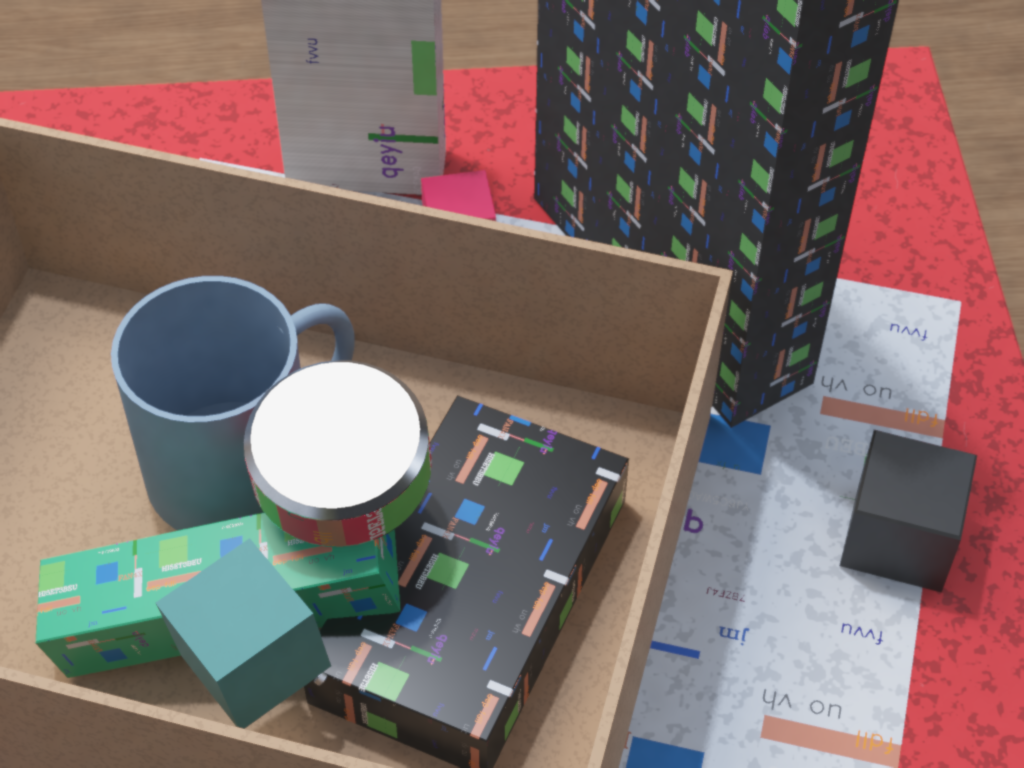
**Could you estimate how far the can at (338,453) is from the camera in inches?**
About 34 inches

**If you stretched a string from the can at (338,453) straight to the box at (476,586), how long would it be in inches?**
About 4 inches

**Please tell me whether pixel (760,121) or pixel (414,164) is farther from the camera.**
Pixel (414,164)

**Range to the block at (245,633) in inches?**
About 31 inches

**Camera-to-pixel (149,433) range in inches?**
About 35 inches

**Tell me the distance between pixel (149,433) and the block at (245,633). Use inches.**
About 6 inches

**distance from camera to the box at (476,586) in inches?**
About 35 inches

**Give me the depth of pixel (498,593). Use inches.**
About 35 inches

